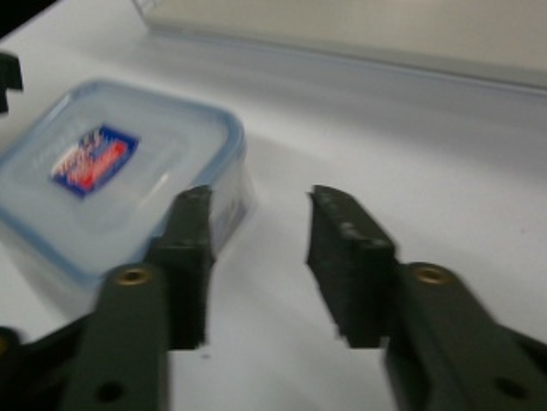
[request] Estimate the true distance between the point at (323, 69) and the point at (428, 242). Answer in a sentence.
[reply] The estimated distance from the point at (428, 242) to the point at (323, 69) is 135 mm.
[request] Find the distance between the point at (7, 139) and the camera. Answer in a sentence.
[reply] The range from the camera to the point at (7, 139) is 297 mm.
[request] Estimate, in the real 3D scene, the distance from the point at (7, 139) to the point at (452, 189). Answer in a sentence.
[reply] distance from the point at (7, 139) to the point at (452, 189) is roughly 335 mm
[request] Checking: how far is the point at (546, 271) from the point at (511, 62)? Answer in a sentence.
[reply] The vector from the point at (546, 271) to the point at (511, 62) has a length of 109 mm.
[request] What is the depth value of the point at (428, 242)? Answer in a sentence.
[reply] The point at (428, 242) sits 155 mm from the camera.
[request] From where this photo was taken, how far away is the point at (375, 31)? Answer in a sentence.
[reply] The distance between the lens and the point at (375, 31) is 233 mm.
